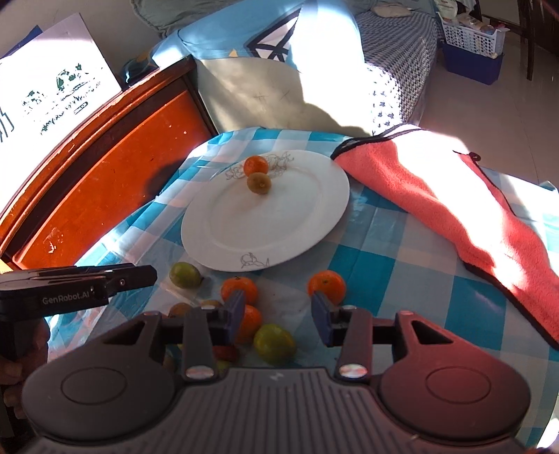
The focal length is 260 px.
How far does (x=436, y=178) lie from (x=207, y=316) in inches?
9.43

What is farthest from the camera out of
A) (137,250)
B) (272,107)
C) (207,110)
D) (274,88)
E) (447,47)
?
(447,47)

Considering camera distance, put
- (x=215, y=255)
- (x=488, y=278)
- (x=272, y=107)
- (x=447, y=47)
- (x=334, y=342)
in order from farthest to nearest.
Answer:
1. (x=447, y=47)
2. (x=272, y=107)
3. (x=215, y=255)
4. (x=488, y=278)
5. (x=334, y=342)

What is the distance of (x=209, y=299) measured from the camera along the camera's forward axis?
245mm

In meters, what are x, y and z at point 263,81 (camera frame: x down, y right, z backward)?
(-0.243, -0.021, -0.361)

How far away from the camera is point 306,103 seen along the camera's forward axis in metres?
0.356

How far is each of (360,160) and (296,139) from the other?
0.145m

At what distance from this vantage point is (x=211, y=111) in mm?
479

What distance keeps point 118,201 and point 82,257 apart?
0.368 ft

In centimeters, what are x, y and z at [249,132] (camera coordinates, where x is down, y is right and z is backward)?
(-18.9, -4.8, -44.9)

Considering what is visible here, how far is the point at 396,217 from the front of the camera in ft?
0.785

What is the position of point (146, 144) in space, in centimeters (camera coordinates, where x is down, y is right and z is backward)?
(-15.5, -22.3, -38.8)

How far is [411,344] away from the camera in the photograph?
0.064 meters

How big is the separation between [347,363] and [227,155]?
416 millimetres

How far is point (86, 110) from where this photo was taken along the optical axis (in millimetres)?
309

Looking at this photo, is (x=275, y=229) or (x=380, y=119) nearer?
(x=275, y=229)

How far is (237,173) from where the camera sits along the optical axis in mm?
360

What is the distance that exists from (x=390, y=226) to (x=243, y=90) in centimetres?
33.4

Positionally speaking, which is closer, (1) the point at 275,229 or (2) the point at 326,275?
(2) the point at 326,275

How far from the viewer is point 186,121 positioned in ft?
1.450

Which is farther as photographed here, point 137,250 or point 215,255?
point 137,250

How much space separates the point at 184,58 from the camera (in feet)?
1.223

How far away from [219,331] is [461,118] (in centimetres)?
119.2
